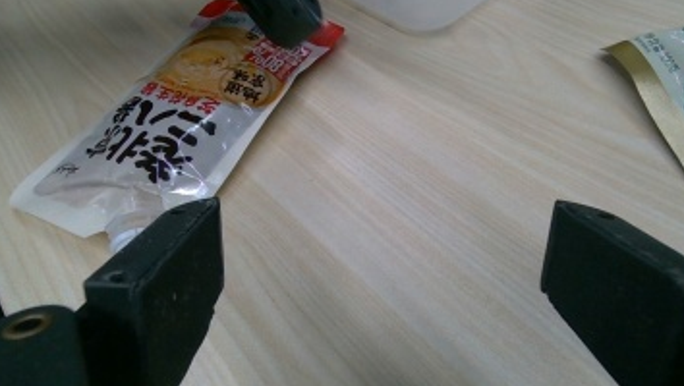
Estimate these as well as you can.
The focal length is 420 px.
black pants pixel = not in view
pouch (x, y) = (172, 103)
far object pixel (99, 323) vs pixel (6, 2) = pixel (6, 2)
